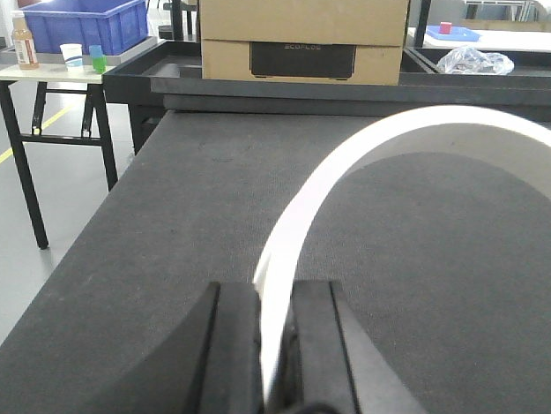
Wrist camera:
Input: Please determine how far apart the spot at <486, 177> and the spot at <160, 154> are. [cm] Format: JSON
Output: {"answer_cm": 60}
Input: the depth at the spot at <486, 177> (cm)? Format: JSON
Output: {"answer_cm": 79}
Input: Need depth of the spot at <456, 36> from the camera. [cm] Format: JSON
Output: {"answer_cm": 227}
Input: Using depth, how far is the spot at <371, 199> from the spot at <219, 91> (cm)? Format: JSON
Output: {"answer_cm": 49}
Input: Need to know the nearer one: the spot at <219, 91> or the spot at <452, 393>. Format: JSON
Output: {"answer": "spot at <452, 393>"}
